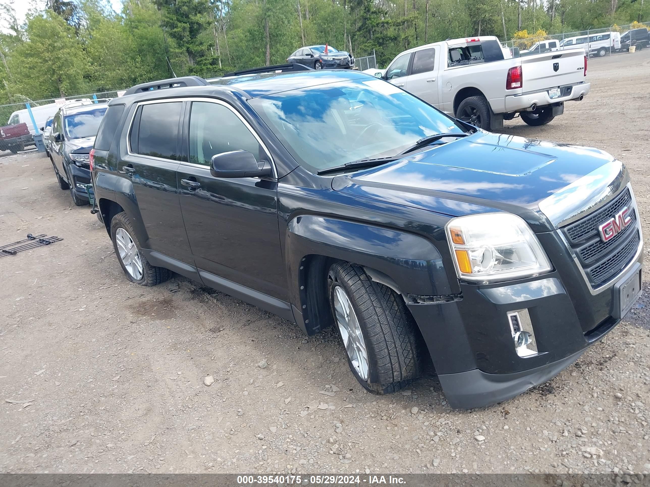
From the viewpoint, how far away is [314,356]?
3807 millimetres

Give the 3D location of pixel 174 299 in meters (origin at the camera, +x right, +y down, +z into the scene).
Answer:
(-1.53, 0.57, 5.34)

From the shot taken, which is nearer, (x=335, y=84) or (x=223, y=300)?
(x=335, y=84)

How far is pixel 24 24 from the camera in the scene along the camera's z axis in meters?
59.2

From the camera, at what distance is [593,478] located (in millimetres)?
2348

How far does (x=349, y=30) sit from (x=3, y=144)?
43951 mm

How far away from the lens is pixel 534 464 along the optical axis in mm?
2480

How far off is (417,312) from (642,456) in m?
1.19

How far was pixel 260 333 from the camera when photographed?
14.1ft

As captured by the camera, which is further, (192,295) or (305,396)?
(192,295)

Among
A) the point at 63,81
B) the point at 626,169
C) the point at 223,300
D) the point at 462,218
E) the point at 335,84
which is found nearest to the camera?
the point at 462,218

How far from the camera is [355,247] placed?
9.26 feet

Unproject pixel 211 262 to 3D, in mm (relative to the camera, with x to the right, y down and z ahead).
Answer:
(-922, 152, 4254)

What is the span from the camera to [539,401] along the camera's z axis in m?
2.89

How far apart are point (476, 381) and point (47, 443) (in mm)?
2627

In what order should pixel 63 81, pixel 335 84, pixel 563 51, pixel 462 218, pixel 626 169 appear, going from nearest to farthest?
pixel 462 218 < pixel 626 169 < pixel 335 84 < pixel 563 51 < pixel 63 81

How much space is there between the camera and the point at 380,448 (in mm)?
2773

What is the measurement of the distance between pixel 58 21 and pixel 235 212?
159ft

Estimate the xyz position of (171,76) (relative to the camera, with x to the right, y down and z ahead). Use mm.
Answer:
(-11266, -12304, 38562)

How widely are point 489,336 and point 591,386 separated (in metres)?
0.86

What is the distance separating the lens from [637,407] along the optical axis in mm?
2719

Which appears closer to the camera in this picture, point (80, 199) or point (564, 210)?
point (564, 210)

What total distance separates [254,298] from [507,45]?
50241mm
